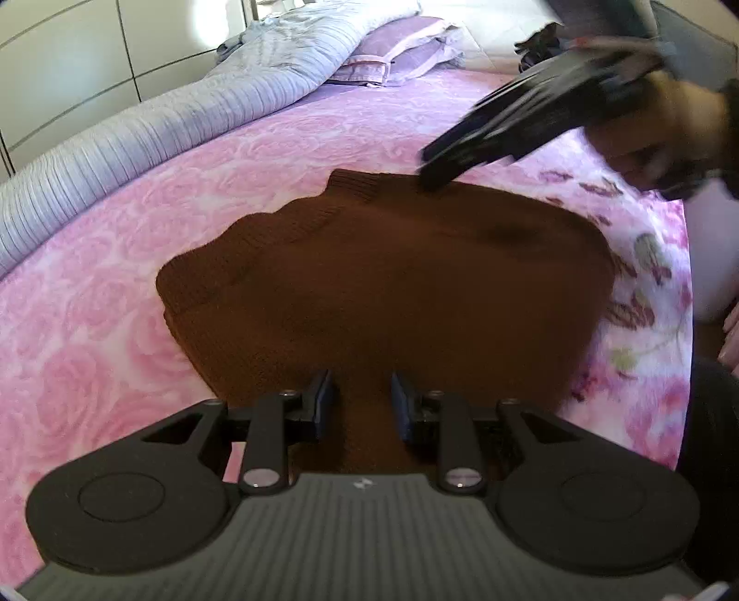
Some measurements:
**I'd like the distance from the camera to point (542, 429). Roughly is fine.**
The camera is 78 millimeters from point (542, 429).

**Would the brown knit sweater at (392, 286) be more than 100 millimeters from the camera in this shot?**
Yes

**How far away from the viewer does the pink rose-patterned bedspread at (115, 286) sit? Roughly is fine.**
That's 296 millimeters.

**Quick one: depth of point (348, 272)? Roughly is fine.**
Looks like 205 millimeters.

**Determine whether point (286, 185) or point (249, 101) is closer to the camera.**
Point (286, 185) is closer.

**What depth does the camera see point (185, 189) at? Roughly is fine.**
About 457 millimeters from the camera.

